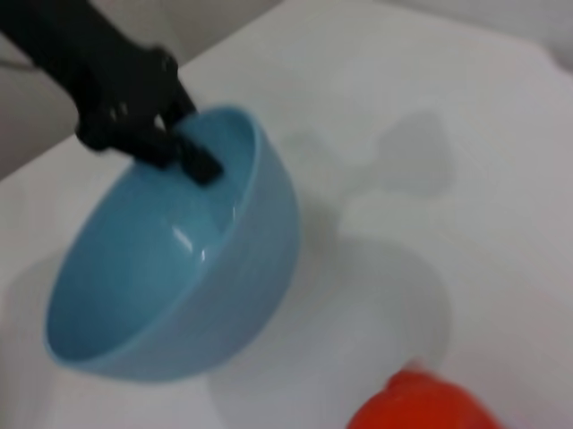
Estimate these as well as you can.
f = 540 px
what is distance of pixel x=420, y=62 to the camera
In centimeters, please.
52.1 cm
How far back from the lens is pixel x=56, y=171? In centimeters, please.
63.3 cm
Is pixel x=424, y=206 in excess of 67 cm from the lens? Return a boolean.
false
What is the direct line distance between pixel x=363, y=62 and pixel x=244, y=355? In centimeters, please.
34.2 cm
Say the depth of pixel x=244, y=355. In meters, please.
0.349 m
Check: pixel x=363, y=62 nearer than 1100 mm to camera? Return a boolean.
true
